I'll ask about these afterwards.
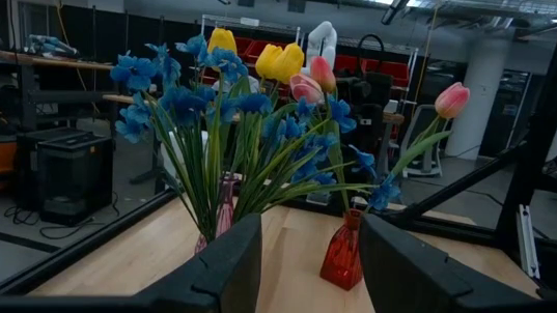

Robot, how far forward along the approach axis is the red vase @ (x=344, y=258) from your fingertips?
33.8 centimetres
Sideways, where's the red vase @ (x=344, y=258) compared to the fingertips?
Right by 8.0 centimetres
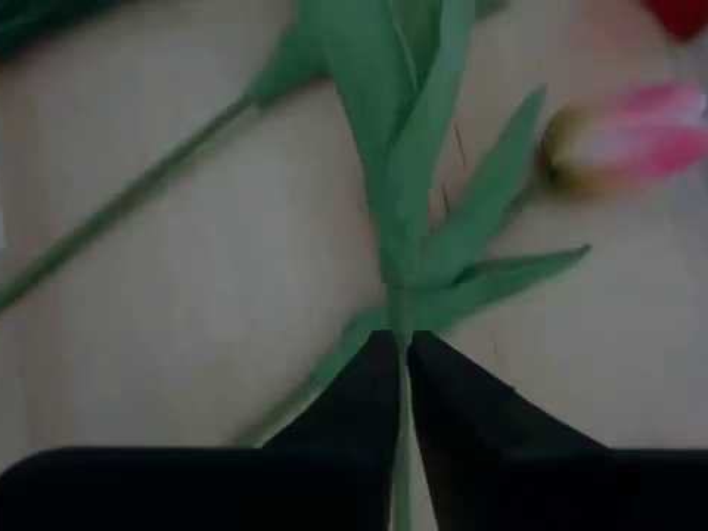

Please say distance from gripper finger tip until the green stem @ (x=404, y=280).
5.2 centimetres
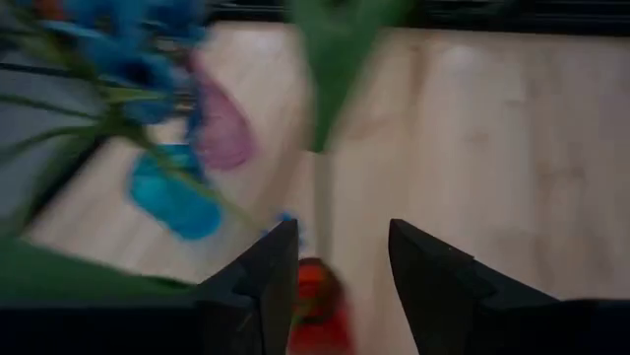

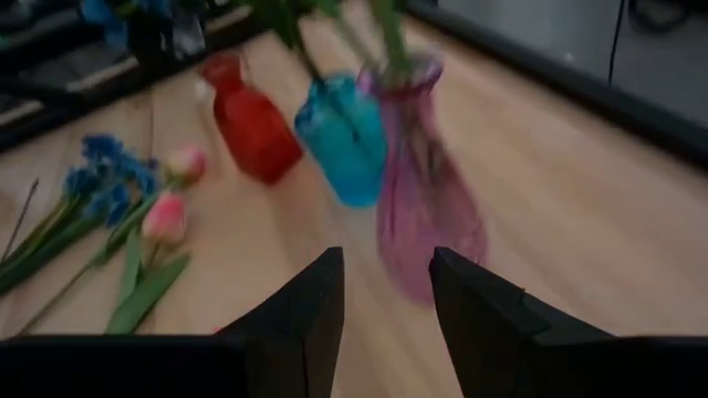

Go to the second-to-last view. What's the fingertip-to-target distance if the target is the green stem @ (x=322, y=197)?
23.4 centimetres
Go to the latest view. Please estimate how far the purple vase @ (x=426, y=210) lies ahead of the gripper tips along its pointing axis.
7.5 centimetres
